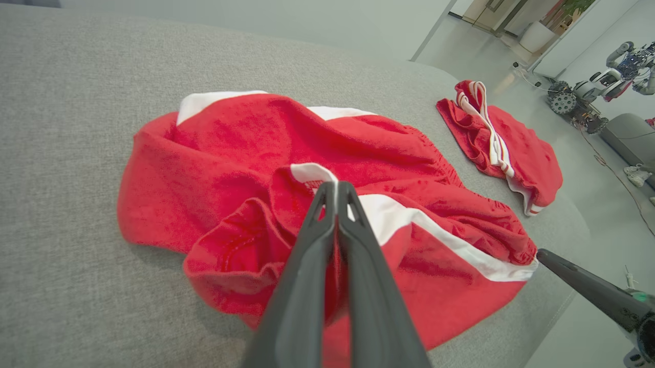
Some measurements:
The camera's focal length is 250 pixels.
between pixel x=362, y=281 and pixel x=504, y=49 which is further from camera
(a) pixel x=504, y=49
(b) pixel x=362, y=281

(a) pixel x=504, y=49

i need the depth for pixel x=158, y=248
(a) 126.4 cm
(b) 27.7 cm
(c) 13.0 cm
(d) 59.2 cm

(c) 13.0 cm

Next: pixel x=466, y=14 or pixel x=461, y=155, which is closer to the camera?
(a) pixel x=466, y=14
(b) pixel x=461, y=155

(b) pixel x=461, y=155

Estimate the true distance between pixel x=460, y=324 and pixel x=466, y=14.
(a) 376.6 cm
(b) 576.2 cm

(a) 376.6 cm

I want to know how far pixel x=460, y=324 is from the camera.
(a) 5.0 cm
(b) 9.6 cm
(c) 35.5 cm
(d) 18.5 cm

(d) 18.5 cm

Estimate the distance from the camera to pixel x=229, y=220.
(a) 17.8 cm
(b) 11.3 cm
(c) 28.1 cm

(b) 11.3 cm

how far apart pixel x=362, y=281 and pixel x=504, y=49
(a) 358.2 cm
(b) 230.0 cm

(a) 358.2 cm

I want to know how far pixel x=158, y=248 is from pixel x=229, y=220.
(a) 8.8 cm
(b) 5.2 cm

(b) 5.2 cm

